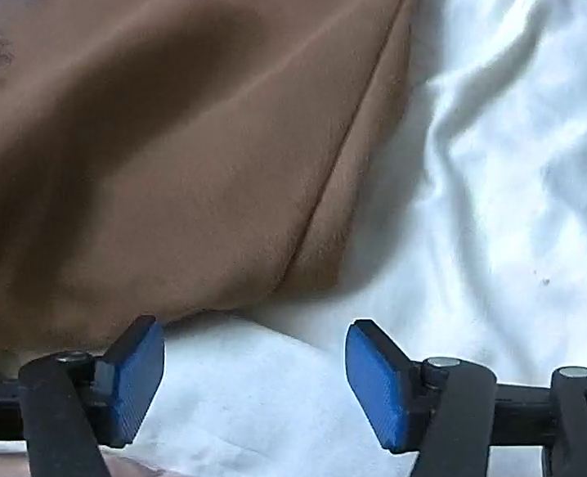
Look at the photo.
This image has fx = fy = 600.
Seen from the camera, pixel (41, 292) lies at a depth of 19.3cm.
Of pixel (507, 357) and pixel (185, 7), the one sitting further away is pixel (185, 7).
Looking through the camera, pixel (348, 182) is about 21.3cm away.
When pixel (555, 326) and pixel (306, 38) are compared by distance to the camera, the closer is pixel (555, 326).
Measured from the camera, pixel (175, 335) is 21.5cm away.
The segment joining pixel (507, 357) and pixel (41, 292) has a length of 15.9cm.
